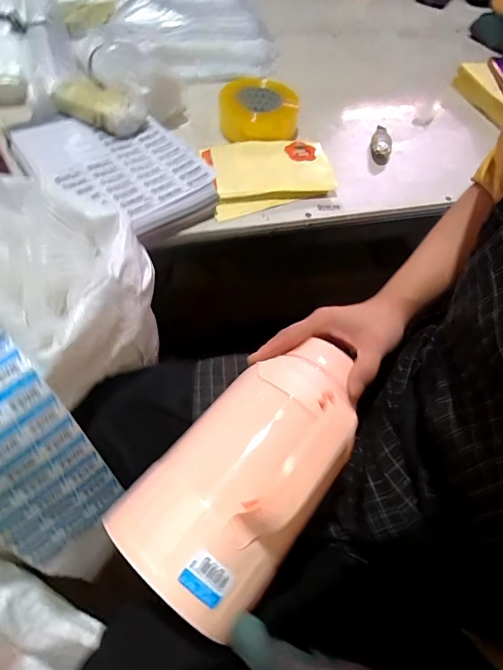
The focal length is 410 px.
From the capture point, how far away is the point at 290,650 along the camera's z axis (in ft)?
0.890

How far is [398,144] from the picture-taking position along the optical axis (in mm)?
721

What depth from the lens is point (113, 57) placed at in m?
0.731

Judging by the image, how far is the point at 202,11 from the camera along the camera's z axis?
84.5 centimetres

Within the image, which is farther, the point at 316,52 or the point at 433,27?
the point at 433,27

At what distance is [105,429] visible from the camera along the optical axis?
1.368ft

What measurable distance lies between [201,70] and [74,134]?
1.004 feet

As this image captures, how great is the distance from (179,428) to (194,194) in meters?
0.330

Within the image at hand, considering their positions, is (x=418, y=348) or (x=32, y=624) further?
(x=32, y=624)

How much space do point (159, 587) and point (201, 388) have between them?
21.4 cm

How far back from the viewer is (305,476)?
282 millimetres

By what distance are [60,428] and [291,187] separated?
476 millimetres

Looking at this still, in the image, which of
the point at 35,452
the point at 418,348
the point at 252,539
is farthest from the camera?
the point at 418,348

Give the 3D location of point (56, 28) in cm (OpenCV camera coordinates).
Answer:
(-36.4, -57.2, 75.6)

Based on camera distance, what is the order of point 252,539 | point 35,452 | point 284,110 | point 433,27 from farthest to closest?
point 433,27 > point 284,110 > point 35,452 > point 252,539

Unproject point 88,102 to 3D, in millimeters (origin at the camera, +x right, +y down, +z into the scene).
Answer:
(-249, -355, 619)

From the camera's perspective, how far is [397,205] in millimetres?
646

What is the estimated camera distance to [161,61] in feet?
2.363

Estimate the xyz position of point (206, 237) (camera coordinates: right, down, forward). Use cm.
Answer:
(-6.6, -14.4, 59.5)

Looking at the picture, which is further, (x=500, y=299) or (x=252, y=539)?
(x=252, y=539)

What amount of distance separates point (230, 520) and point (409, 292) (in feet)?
0.942

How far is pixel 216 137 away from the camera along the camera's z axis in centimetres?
73.6

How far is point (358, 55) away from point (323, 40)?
87 millimetres
